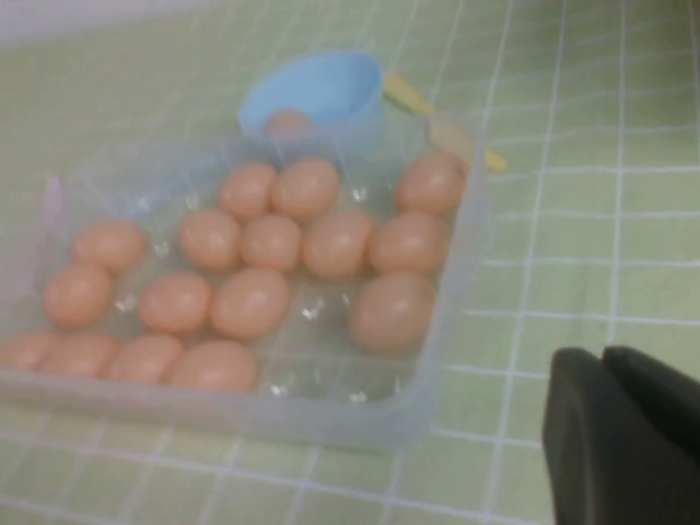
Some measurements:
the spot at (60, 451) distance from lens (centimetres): 43
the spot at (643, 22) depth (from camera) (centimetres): 55
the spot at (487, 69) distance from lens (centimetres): 57
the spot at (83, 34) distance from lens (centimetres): 92
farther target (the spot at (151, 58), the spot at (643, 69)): spot at (151, 58)
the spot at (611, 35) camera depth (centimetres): 55
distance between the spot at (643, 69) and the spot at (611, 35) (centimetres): 6
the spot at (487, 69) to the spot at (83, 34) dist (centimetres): 61
